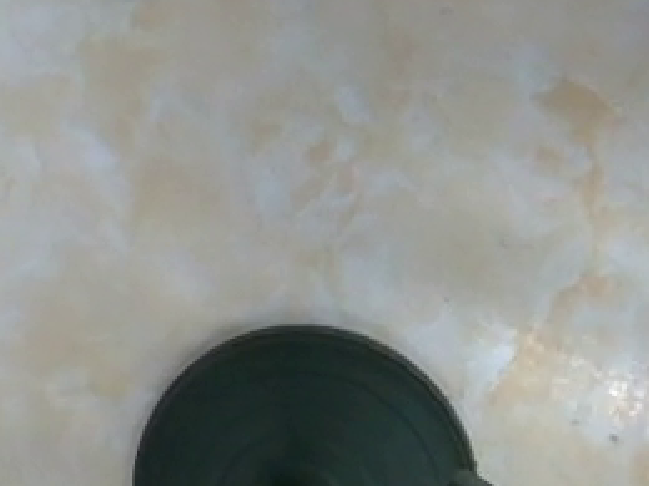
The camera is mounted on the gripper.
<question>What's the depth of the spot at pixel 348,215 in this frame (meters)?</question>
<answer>Approx. 0.344m.</answer>
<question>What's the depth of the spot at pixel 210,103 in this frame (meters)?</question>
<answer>Approx. 0.344m.</answer>
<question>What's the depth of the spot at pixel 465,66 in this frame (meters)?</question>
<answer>Approx. 0.338m.</answer>
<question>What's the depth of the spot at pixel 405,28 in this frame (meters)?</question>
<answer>Approx. 0.339m.</answer>
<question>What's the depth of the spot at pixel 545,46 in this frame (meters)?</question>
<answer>Approx. 0.337m.</answer>
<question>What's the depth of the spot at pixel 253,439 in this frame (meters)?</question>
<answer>Approx. 0.333m.</answer>
